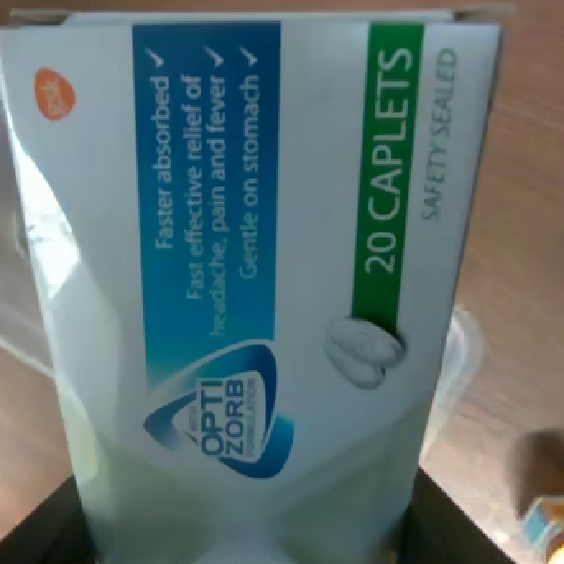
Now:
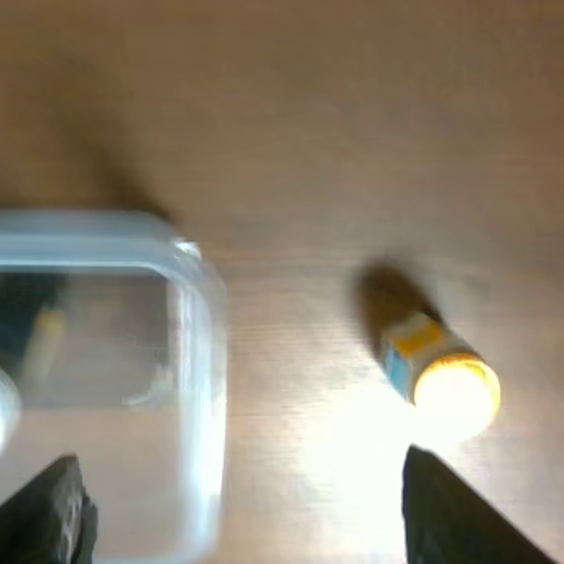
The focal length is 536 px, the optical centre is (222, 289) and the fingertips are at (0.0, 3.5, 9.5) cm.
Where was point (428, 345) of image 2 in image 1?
out of view
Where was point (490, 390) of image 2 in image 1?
out of view
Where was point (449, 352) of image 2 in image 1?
out of view
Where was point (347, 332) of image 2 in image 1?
[502, 479]
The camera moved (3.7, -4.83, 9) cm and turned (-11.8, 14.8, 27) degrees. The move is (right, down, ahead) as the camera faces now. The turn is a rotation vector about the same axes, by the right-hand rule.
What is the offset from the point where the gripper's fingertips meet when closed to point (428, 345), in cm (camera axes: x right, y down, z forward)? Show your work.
Match in image 1: out of view, so can't triangulate
Depth by eye: about 27.0 cm
Right of the camera = (x - centre x) * depth / focal length = (428 - 222) * 27.0 / 536 = 10.4 cm
Down from the camera = (y - centre y) * depth / focal length = (345 - 289) * 27.0 / 536 = 2.8 cm
From the fingertips = (right, down, depth) - fingertips = (10.4, 2.8, 27.0) - (0.0, 3.5, 9.5) = (10.4, -0.7, 17.5) cm
Would closing now pinch that exact spot? no
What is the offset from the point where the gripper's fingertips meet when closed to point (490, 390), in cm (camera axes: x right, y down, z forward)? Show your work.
Match in image 1: out of view, so can't triangulate
Depth by eye: about 25.4 cm
Right of the camera: about 12.9 cm
Down from the camera: about 4.9 cm
From the fingertips = (right, down, depth) - fingertips = (12.9, 4.9, 25.4) - (0.0, 3.5, 9.5) = (12.9, 1.4, 15.9) cm
Would closing now pinch that exact spot? no
